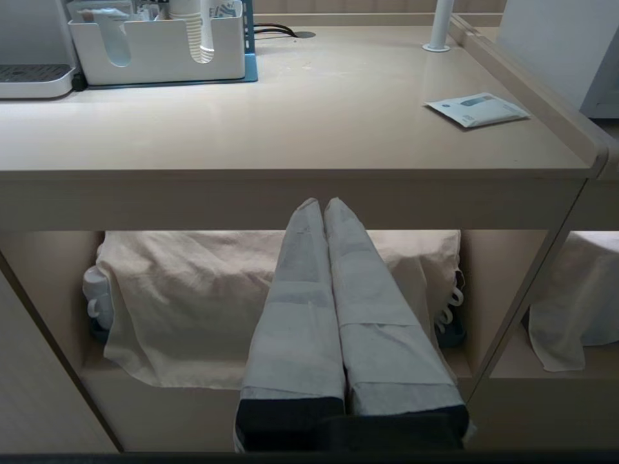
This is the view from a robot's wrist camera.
### From where the camera sits, does the spot at pixel (299, 83) lie nearer than the spot at pixel (115, 247)?
Yep.

### Range to the spot at pixel (503, 265)? In inches, please. Round it.
29

### From where the camera is, is the spot at pixel (124, 410) the more distant one compared to the spot at pixel (528, 213)?
Yep.

### 12 in — is the spot at pixel (205, 53) closer than that to the camera?
Nope.

### Between the spot at pixel (503, 265) and the spot at pixel (539, 423), what's the distance? In inches, please. Round it.
20

